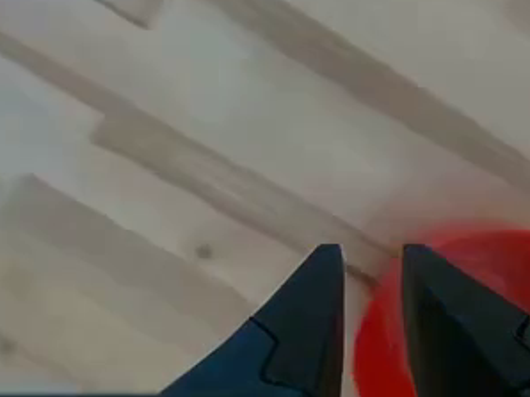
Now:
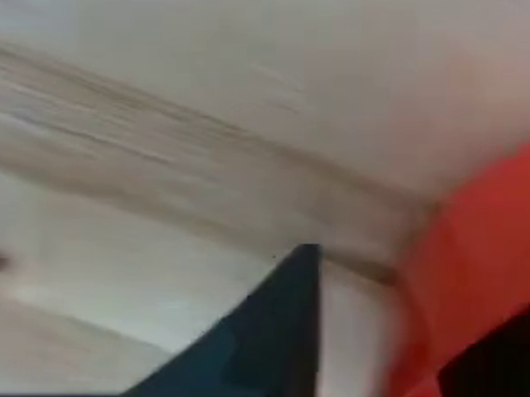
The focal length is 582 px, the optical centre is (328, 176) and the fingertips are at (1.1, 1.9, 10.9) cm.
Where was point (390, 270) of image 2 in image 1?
[370, 278]
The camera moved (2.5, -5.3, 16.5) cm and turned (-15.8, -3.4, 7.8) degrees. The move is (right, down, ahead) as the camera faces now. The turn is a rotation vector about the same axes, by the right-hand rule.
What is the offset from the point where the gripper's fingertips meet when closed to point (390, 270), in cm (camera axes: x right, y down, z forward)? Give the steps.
Same point in image 1: (370, 278)
Lens distortion: small
With the camera's turn undone = (370, 278) rotated by (15.8, 3.4, -7.8) degrees = (407, 108)
Shift in y = 108 - 270 = -162 px
Pixels from centre = 108 - 176 = -68 px
Depth = (focal length * move down - pixels from centre * move ahead) / shift = (582 * (-5.3) - (-68) * 16.5) / (-162) = (-3084.6 - (-1122)) / (-162) = -1962.6 / (-162) = 12.1 cm
Right of the camera = (x - centre x) * depth / focal length = (390 - 328) * 12.1 / 582 = 1.3 cm
Down from the camera = (y - centre y) * depth / focal length = (270 - 176) * 12.1 / 582 = 2.0 cm
Offset = (right, down, depth) - fingertips = (1.3, 2.0, 12.1) - (1.1, 1.9, 10.9) = (0.2, 0.1, 1.2) cm
Between the fingers? maybe
